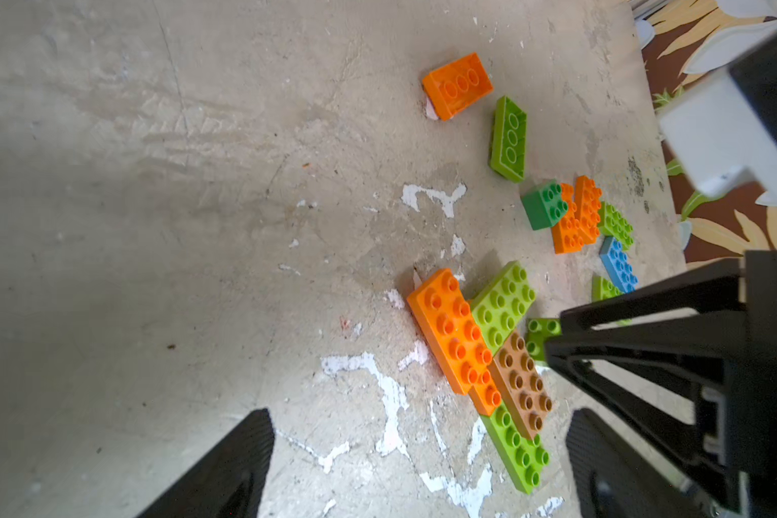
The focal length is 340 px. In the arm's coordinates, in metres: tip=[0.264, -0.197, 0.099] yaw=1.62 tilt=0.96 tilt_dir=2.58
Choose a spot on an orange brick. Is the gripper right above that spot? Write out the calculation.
Orange brick: pixel (458, 84)
Going straight down, the gripper lands at: (305, 391)
Offset right in the image ~ 0.091 m
Offset up in the image ~ 0.193 m
Image right, in the arm's axes = (cos(yaw), sin(yaw)) = (cos(1.62), sin(1.62)) = (-0.049, 0.999)
Image up, in the arm's axes = (-sin(yaw), cos(yaw)) = (-0.999, -0.049)
Move = offset right * image right + offset up * image up = 0.091 * (-0.049, 0.999) + 0.193 * (-0.999, -0.049) = (-0.197, 0.081) m
Goal = tip + move = (0.264, -0.197) + (-0.197, 0.081) = (0.067, -0.116) m
Distance to move = sqrt((-0.197)**2 + 0.081**2) = 0.213 m
Lined up (within 0.02 m)? 0.213 >= 0.02, so no
